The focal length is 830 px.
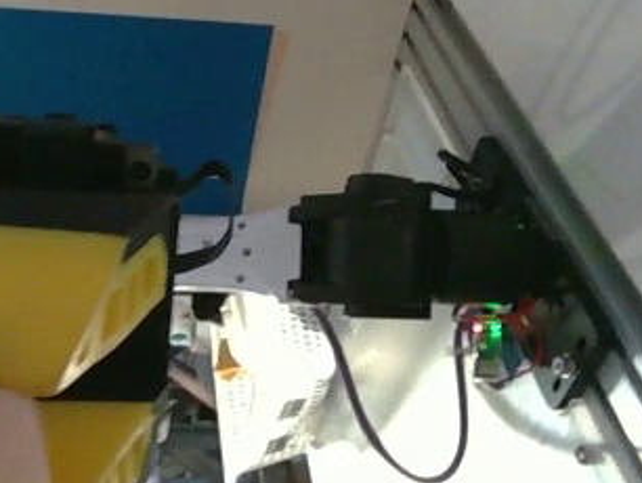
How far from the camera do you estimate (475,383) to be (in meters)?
0.633

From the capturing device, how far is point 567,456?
516 millimetres

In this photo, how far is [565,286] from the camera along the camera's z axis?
517 mm

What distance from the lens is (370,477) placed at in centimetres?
85.0

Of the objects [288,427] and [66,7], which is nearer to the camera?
[66,7]

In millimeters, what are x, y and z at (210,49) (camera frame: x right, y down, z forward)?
(-104, -180, 763)

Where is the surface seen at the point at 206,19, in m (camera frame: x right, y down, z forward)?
(-0.105, -0.202, 0.743)

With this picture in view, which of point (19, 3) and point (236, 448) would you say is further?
point (236, 448)

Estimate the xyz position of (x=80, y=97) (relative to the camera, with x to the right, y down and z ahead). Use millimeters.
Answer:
(-232, -139, 771)

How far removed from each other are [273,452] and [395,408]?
277 millimetres

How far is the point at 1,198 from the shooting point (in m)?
0.185

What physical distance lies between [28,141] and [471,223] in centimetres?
34.8

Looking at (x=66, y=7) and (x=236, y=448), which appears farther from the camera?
(x=236, y=448)

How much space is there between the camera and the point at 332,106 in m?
0.831

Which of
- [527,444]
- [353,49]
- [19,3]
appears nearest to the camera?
[527,444]

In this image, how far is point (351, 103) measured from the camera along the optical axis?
0.834 meters

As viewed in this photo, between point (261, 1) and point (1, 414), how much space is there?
650 mm

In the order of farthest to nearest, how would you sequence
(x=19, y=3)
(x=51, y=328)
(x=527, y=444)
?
(x=19, y=3), (x=527, y=444), (x=51, y=328)

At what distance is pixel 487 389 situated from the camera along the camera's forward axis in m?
0.616

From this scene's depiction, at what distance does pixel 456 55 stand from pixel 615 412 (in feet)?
1.027

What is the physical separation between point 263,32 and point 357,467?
1.515 feet

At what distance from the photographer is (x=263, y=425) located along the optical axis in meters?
0.957

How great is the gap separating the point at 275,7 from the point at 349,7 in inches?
2.67
